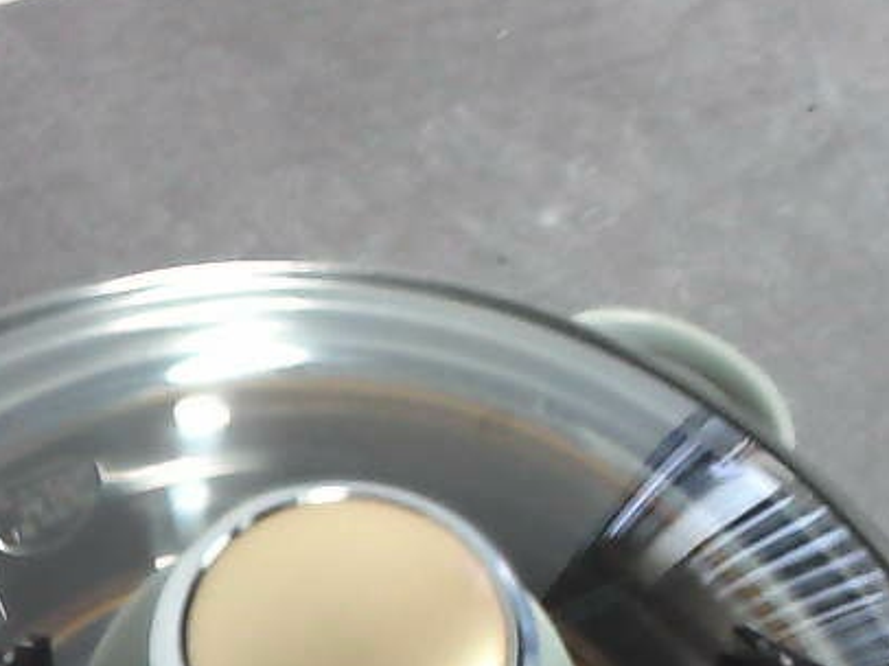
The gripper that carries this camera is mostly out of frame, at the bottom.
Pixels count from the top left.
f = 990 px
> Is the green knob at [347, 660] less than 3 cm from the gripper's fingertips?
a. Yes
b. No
a. Yes
